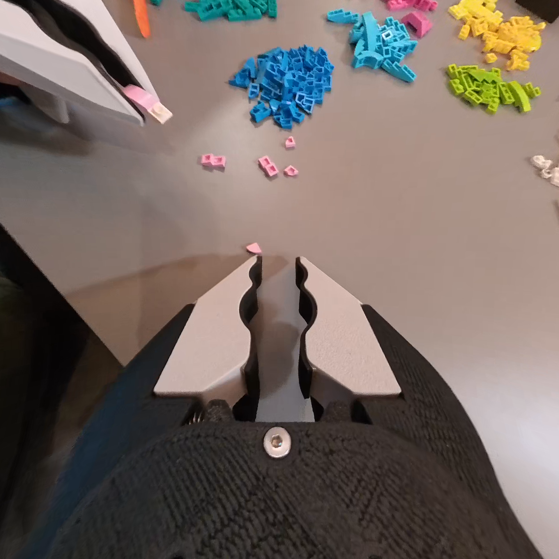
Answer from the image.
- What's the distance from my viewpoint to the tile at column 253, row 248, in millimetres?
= 160
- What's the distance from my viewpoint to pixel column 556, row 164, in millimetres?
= 211
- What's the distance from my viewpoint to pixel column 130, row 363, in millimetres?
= 72
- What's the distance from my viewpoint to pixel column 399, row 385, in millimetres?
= 65
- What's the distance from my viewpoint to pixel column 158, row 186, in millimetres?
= 169
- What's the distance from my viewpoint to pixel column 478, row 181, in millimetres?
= 198
